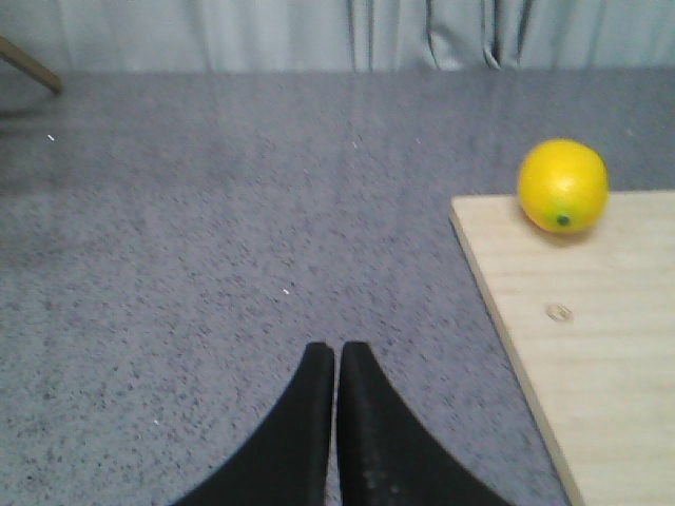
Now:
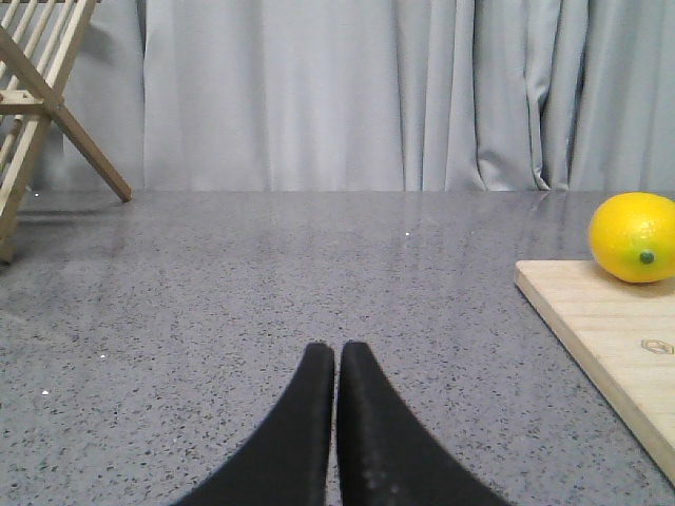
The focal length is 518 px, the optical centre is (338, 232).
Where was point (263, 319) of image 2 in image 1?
[221, 275]
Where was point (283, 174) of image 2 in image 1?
[225, 54]
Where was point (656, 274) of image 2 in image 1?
[571, 230]
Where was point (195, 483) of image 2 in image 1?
[179, 468]
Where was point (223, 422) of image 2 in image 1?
[196, 401]
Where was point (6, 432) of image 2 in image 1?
[9, 421]
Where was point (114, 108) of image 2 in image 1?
out of view
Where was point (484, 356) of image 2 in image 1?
[416, 314]
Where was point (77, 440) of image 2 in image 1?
[73, 427]
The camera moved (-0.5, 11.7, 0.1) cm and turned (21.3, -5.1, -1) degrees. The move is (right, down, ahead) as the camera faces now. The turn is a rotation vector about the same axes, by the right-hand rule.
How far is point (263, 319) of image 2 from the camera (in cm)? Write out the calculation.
Same point in image 1: (221, 275)
Lens distortion: small
With the camera's turn undone = (221, 275) rotated by (-21.3, 5.1, 1) degrees = (257, 481)
Parallax in y = 481 - 319 = 162 px
Pixels from centre = 481 - 232 = 249 px
Depth = (focal length * move down - pixels from centre * move ahead) / parallax = (518 * 11.7 - 249 * 0.1) / 162 = (6060.6 - 24.9) / 162 = 6035.7 / 162 = 37.3 cm
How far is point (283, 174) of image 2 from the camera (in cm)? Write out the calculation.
Same point in image 1: (225, 54)
Lens distortion: small
With the camera's turn undone = (225, 54) rotated by (-21.3, 5.1, 1) degrees = (279, 253)
Parallax in y = 253 - 174 = 79 px
Pixels from centre = 253 - 232 = 21 px
Depth = (focal length * move down - pixels from centre * move ahead) / parallax = (518 * 11.7 - 21 * 0.1) / 79 = (6060.6 - 2.1) / 79 = 6058.5 / 79 = 76.7 cm
